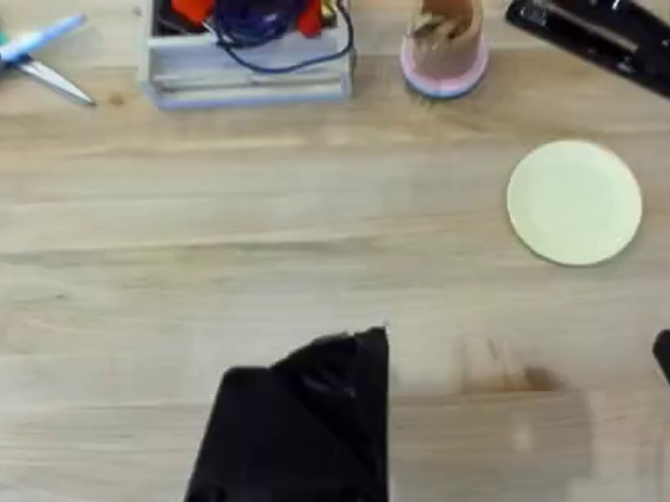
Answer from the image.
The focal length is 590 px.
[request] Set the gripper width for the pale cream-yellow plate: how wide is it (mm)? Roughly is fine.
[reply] 114
